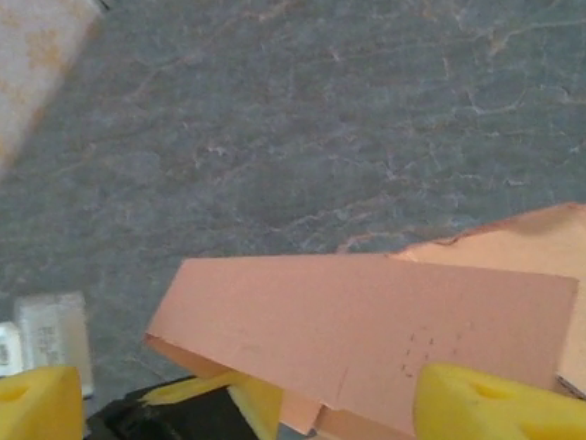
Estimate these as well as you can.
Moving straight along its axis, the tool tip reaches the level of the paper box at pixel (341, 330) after 5 centimeters.
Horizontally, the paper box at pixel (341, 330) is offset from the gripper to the right.
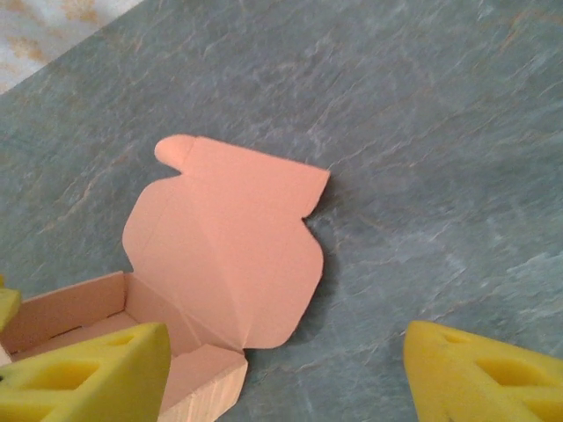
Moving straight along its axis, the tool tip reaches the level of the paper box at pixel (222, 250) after 17 centimeters.
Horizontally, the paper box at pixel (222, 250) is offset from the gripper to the left.
